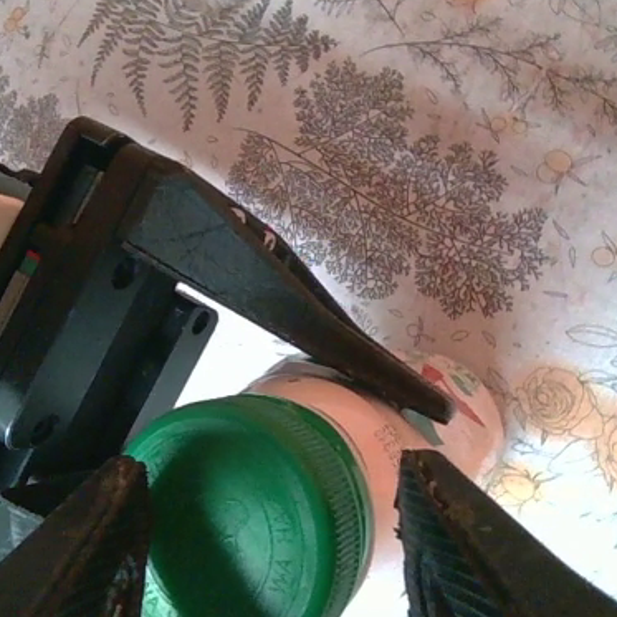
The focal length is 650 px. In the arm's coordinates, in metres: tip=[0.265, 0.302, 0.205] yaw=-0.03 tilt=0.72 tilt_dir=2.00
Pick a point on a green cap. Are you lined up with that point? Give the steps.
Green cap: at (258, 495)
Going straight down, the gripper lands at: (277, 484)
Gap right in the picture ≈ -0.002 m
Gap up in the picture ≈ -0.001 m
Picture right, in the arm's axes = (cos(yaw), sin(yaw)) = (cos(-0.03), sin(-0.03)) = (1.000, -0.030)
Picture up, in the arm's axes = (-sin(yaw), cos(yaw)) = (0.030, 1.000)
Move = gap right × picture right + gap up × picture up = -0.002 × (1.000, -0.030) + (-0.001) × (0.030, 1.000) = (-0.002, -0.001) m
New position = tip + move = (0.265, 0.302) + (-0.002, -0.001) = (0.263, 0.301) m
Distance to move = √((-0.002)² + (-0.001)²) = 0.002 m
Lined up (within 0.02 m)? 0.002 < 0.02, so yes
